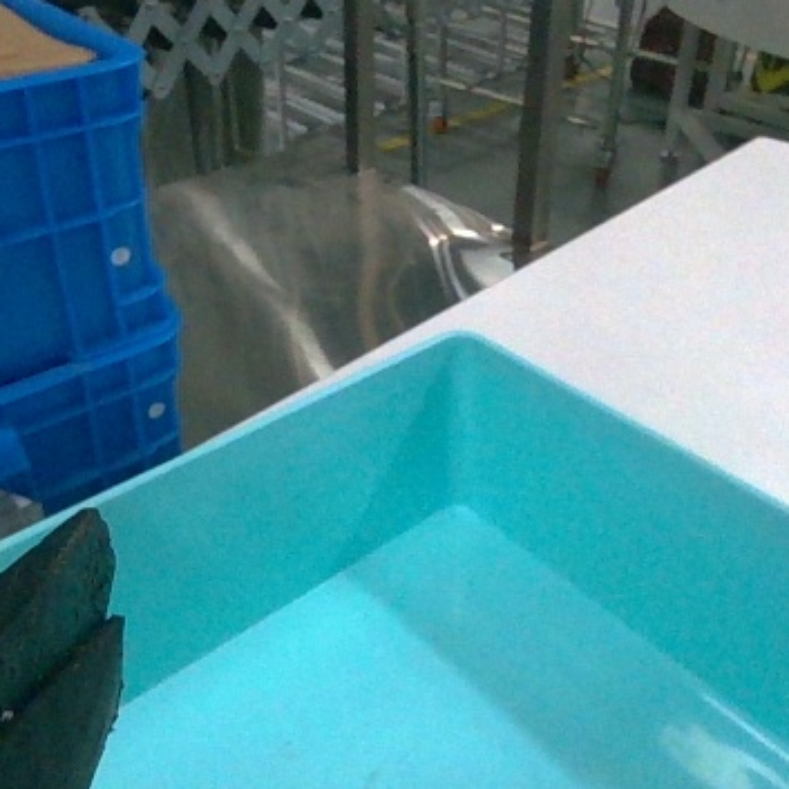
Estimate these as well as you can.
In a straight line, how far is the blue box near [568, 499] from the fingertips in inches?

About 12.3 inches from the blue box near [568, 499].

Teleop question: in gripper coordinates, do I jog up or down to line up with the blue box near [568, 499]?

Move down.

